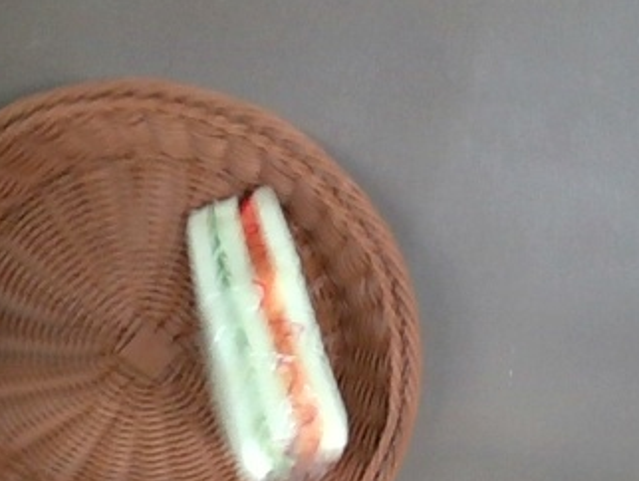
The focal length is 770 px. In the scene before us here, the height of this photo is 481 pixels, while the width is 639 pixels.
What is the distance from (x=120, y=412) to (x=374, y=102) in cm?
22.2

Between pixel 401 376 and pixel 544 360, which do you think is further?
pixel 544 360

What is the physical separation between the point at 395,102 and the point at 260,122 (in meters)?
0.092

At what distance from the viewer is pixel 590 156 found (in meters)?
0.436

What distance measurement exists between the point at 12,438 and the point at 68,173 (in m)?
0.155

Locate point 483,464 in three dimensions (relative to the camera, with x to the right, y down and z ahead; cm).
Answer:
(9.9, 13.5, 45.9)

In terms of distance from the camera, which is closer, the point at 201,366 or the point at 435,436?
the point at 201,366

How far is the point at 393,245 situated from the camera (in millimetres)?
379

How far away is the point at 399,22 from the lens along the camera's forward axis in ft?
1.380

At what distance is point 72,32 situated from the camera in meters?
0.412

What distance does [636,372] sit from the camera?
0.455 meters

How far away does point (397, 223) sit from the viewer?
43.5 cm

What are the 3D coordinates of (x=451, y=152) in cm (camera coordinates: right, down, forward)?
(7.2, -4.7, 43.1)

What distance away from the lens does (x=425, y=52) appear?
423 mm

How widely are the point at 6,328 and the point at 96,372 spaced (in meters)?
0.055

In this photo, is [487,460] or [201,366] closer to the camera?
[201,366]

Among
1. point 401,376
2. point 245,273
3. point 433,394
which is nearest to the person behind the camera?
point 245,273

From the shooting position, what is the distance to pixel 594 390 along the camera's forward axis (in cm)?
45.6

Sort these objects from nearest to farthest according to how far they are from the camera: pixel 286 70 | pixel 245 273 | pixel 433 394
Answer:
pixel 245 273 → pixel 286 70 → pixel 433 394

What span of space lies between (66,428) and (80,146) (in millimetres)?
159

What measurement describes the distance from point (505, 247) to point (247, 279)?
15.9cm

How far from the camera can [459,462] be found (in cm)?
45.8

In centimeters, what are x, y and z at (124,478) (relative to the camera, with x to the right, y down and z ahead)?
(-11.4, 13.8, 43.1)
